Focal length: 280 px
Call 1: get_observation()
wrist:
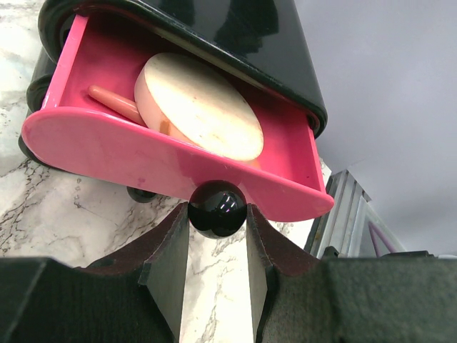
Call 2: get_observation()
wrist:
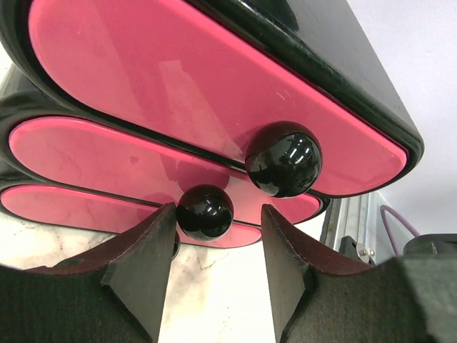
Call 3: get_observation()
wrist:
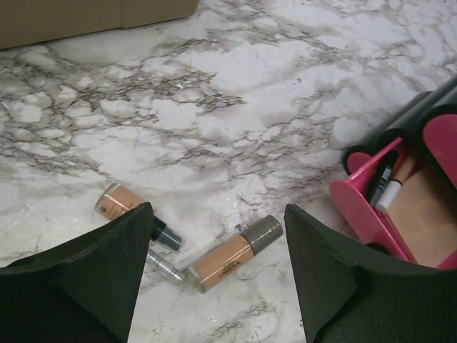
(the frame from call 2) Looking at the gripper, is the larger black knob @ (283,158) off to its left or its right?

right

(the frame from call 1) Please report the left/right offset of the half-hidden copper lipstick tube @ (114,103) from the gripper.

left: 2.2 inches

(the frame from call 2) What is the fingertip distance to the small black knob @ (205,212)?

~0.4 inches

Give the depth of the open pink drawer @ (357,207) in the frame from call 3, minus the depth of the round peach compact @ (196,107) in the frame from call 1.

5.2 inches

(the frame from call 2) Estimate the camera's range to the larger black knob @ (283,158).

~4.0 inches

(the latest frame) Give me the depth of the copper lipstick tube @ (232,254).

~12.0 inches

